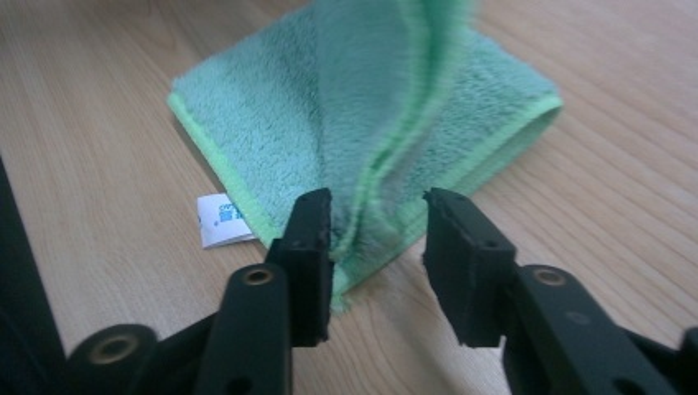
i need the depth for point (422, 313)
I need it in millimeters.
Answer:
Roughly 120 millimeters.
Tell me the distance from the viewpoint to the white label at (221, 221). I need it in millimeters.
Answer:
Looks like 142 millimeters.
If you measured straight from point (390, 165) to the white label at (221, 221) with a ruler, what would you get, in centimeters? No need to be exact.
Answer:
7 centimeters
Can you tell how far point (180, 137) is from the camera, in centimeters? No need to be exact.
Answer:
It's 17 centimeters away.
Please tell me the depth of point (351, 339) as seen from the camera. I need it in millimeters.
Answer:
That's 119 millimeters.
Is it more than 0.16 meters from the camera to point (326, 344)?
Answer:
Nope
